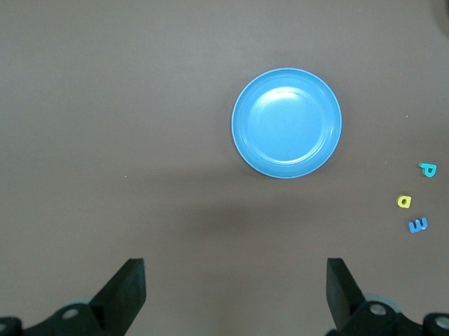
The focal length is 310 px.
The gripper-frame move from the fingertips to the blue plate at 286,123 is seven centimetres right, seven centimetres up and forty-one centimetres forward.
